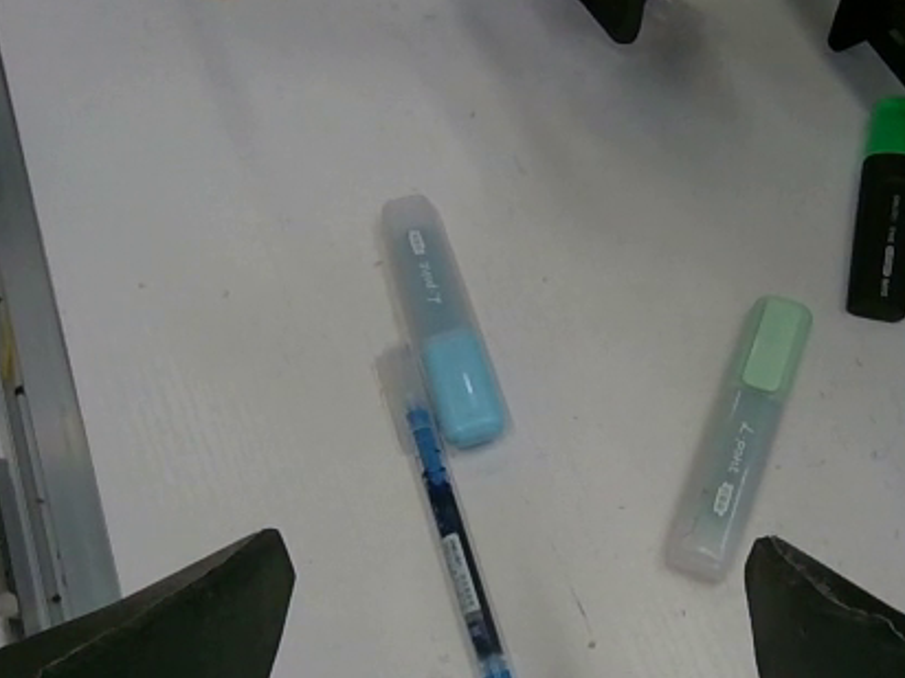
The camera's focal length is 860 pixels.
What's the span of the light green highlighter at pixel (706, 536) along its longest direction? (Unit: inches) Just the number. 4.5
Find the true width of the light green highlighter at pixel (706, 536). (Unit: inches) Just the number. 1.0
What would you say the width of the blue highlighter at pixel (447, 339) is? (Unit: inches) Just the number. 1.0
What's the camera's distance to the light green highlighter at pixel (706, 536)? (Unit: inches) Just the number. 12.4
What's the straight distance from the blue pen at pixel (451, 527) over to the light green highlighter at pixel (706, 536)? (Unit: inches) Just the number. 3.7
